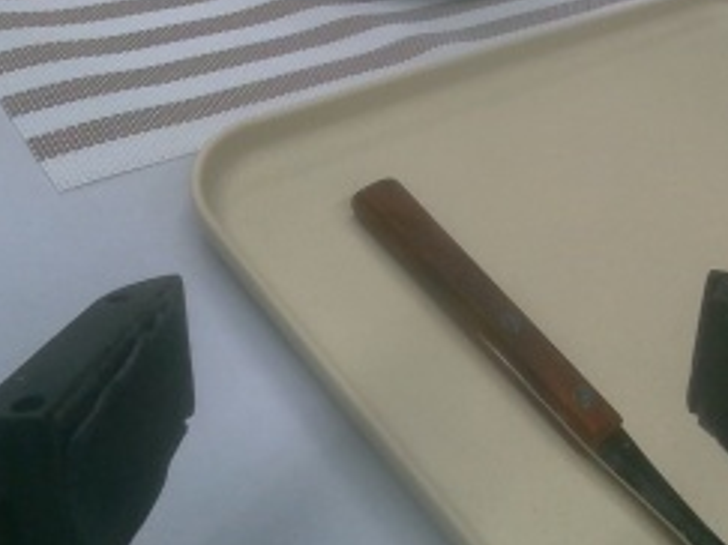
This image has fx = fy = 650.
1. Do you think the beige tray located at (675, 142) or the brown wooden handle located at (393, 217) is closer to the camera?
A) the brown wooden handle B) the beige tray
A) the brown wooden handle
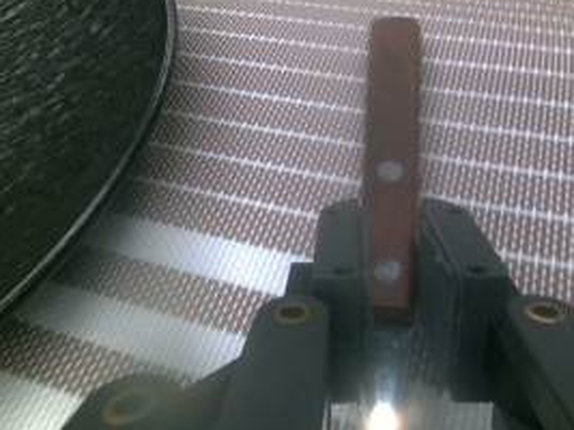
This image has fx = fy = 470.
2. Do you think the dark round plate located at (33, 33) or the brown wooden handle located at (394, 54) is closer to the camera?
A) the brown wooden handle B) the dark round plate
A) the brown wooden handle
